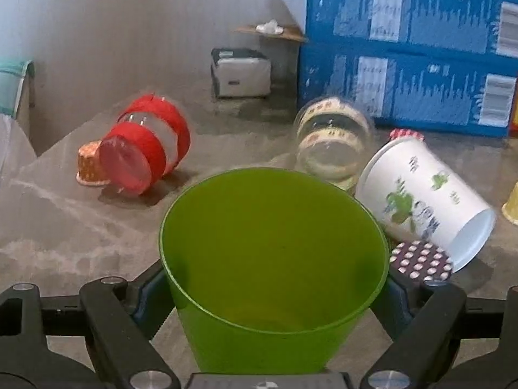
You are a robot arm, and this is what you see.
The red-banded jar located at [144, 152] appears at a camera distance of 12.1 in.
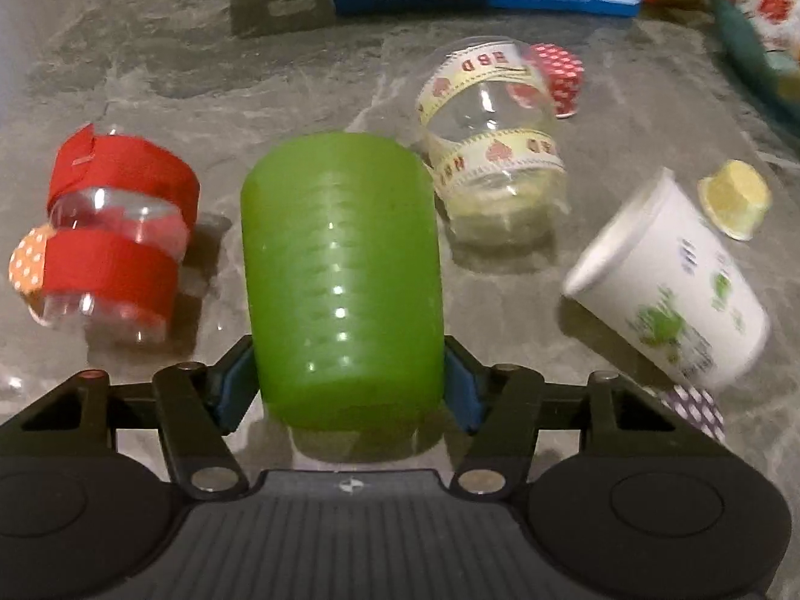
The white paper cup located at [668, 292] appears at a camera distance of 5.2 in.
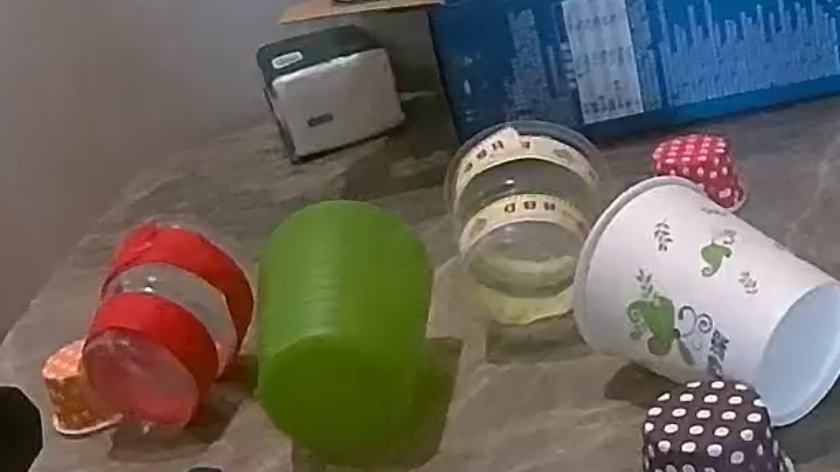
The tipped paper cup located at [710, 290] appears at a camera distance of 12.7 in.
